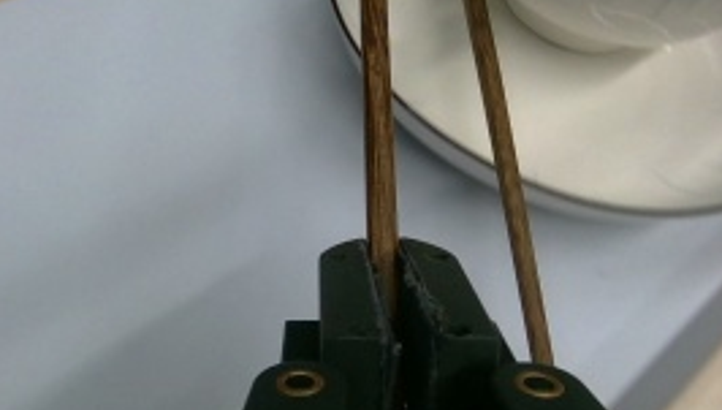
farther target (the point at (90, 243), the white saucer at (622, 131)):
the white saucer at (622, 131)
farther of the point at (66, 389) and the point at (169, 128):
the point at (169, 128)
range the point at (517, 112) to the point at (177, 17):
12.9 centimeters
